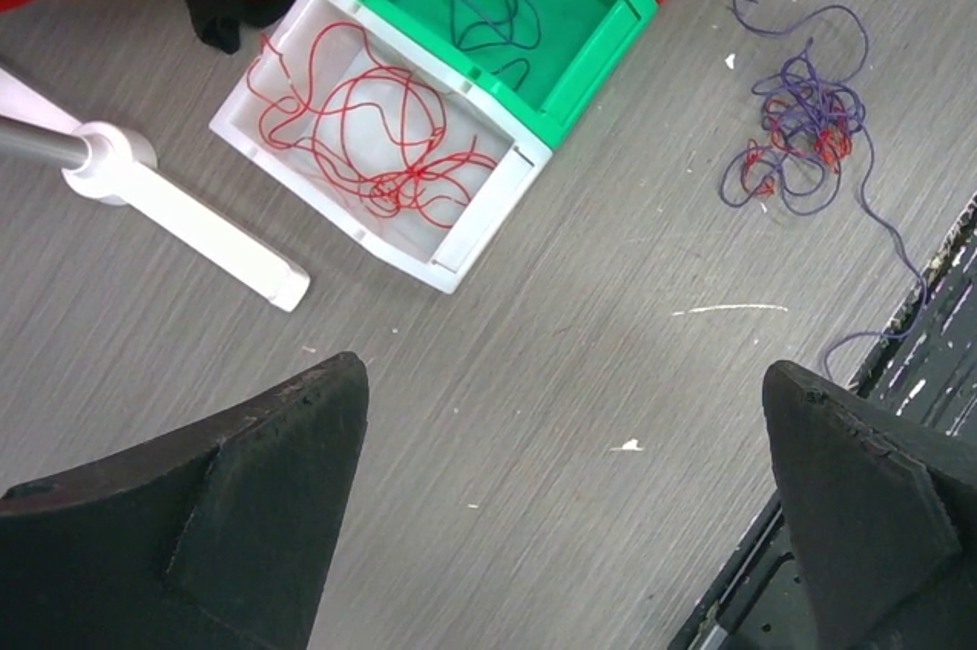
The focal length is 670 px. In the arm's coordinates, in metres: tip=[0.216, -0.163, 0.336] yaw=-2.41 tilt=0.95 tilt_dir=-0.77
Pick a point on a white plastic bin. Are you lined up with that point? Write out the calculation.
White plastic bin: at (436, 252)
Going straight down, the gripper lands at: (615, 342)
Error right in the image ≈ -0.116 m
Error up in the image ≈ 0.061 m
Image right, in the arm's axes = (cos(yaw), sin(yaw)) = (cos(-2.41), sin(-2.41)) = (-0.744, -0.668)
Image up, in the arm's axes = (-sin(yaw), cos(yaw)) = (0.668, -0.744)
Move = error right × image right + error up × image up = -0.116 × (-0.744, -0.668) + 0.061 × (0.668, -0.744) = (0.127, 0.032) m
Target = tip + move = (0.216, -0.163) + (0.127, 0.032) = (0.343, -0.131) m
Distance to move = √(0.127² + 0.032²) = 0.131 m
Lined up (within 0.02 m)? 0.131 ≥ 0.02, so no
